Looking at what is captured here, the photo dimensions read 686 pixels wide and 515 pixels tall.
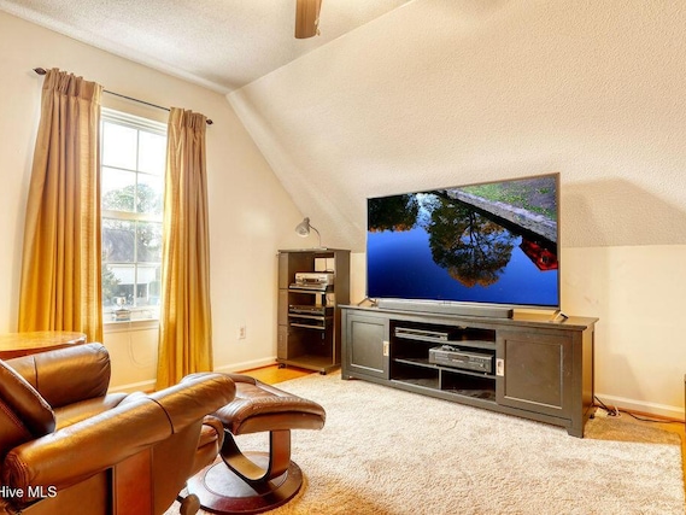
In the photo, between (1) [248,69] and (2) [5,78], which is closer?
(2) [5,78]

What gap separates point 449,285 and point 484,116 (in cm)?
121

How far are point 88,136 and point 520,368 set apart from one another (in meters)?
3.23

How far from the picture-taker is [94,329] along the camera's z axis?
9.05 feet

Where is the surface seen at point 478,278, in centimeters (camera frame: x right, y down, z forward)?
(96, 15, 299)

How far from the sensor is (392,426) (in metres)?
2.53

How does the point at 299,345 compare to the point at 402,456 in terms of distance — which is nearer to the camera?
the point at 402,456

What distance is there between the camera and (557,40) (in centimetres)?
231

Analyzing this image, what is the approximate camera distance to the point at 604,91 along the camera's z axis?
239 centimetres

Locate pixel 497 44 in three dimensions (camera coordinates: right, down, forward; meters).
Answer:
(0.90, -1.25, 2.46)

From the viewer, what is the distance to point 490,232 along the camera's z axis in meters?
2.93

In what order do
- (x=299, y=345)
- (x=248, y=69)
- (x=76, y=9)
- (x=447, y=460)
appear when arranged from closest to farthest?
(x=447, y=460), (x=76, y=9), (x=248, y=69), (x=299, y=345)

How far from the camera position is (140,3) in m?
2.41

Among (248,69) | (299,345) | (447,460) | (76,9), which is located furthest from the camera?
(299,345)

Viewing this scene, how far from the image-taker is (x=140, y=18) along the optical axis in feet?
8.45

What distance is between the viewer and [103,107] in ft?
9.72

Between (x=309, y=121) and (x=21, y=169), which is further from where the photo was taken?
(x=309, y=121)

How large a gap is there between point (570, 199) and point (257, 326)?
2.86 m

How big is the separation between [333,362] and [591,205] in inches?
96.6

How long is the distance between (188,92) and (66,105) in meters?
1.05

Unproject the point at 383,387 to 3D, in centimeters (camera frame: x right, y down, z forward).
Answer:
(33, 105, 334)

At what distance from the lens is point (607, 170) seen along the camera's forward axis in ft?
8.92

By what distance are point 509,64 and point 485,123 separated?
0.43 m
